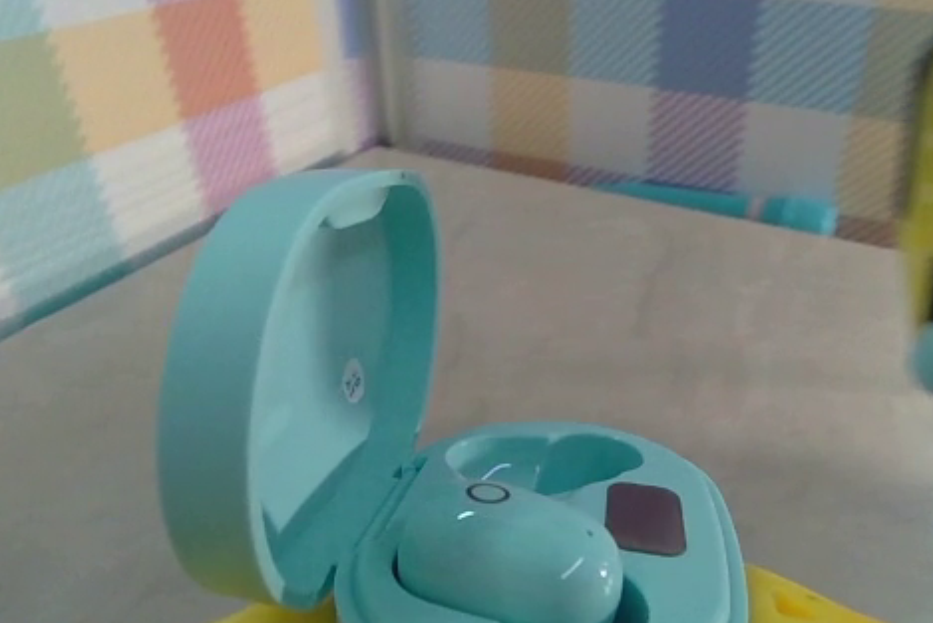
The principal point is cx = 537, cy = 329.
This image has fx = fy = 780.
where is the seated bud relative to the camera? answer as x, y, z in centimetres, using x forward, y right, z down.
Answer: [6.5, -0.2, 2.0]
